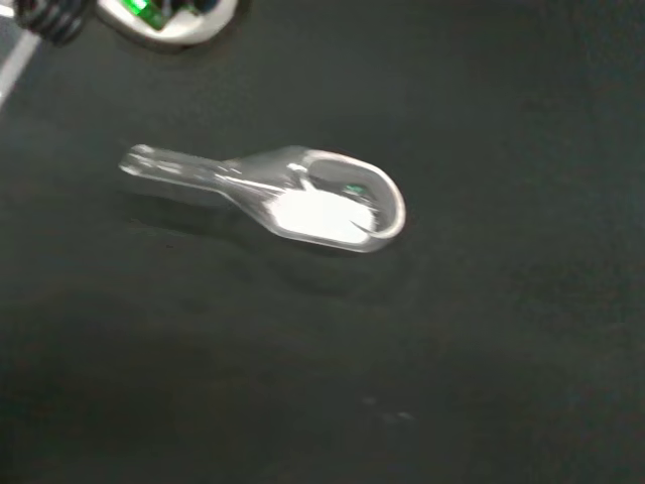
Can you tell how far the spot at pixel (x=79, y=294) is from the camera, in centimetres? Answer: approximately 21.1 cm
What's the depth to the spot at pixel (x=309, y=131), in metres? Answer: approximately 0.271 m
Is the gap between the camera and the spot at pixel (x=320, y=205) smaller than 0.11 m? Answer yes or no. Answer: no
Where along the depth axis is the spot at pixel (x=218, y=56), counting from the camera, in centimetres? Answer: approximately 28.0 cm
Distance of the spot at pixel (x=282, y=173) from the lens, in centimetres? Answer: approximately 22.6 cm
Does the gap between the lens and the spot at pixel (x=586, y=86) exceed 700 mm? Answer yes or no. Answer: no
